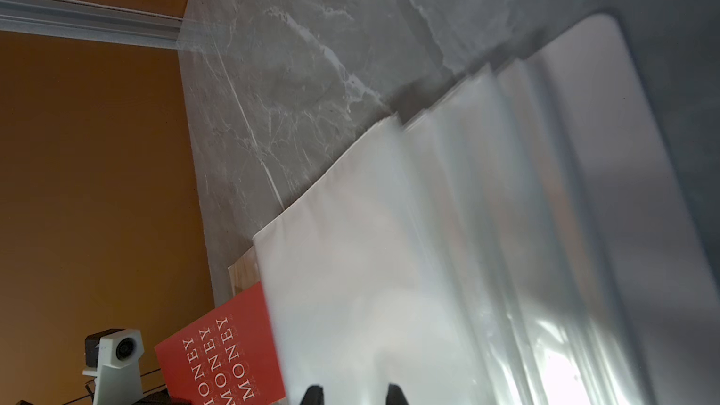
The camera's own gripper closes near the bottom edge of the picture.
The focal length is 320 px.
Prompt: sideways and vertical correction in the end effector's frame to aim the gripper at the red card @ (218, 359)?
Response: Left: 12.4 cm and down: 14.6 cm.

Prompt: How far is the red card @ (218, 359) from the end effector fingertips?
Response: 23.9 cm.

